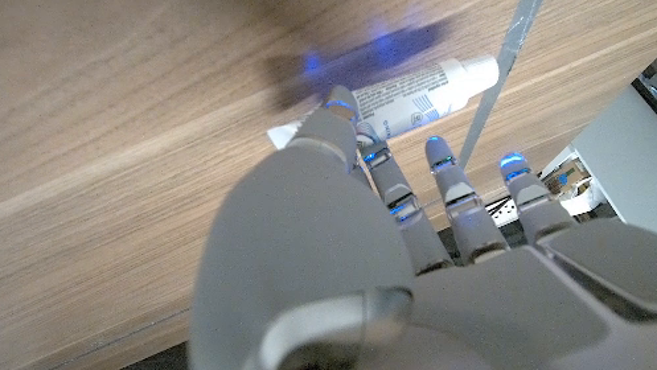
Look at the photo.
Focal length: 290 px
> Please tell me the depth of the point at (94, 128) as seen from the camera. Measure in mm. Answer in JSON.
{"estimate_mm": 161}
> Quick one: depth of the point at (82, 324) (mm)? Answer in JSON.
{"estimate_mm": 404}
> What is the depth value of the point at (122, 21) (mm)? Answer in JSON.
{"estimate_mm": 124}
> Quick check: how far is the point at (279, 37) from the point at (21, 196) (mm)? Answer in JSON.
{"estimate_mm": 170}
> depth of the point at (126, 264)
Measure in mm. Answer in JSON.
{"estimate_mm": 303}
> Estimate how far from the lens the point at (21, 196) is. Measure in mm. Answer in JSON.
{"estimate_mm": 186}
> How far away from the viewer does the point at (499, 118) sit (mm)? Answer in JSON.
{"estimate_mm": 288}
